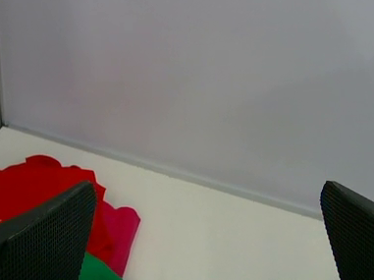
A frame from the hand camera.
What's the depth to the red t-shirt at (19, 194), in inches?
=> 24.8 in
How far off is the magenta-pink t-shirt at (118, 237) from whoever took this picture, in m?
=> 0.682 m
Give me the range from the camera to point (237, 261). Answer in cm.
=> 75.4 cm
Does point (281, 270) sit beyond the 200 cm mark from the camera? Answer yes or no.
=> No
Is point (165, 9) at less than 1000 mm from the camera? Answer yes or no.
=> Yes
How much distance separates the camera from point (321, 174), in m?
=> 0.822 m
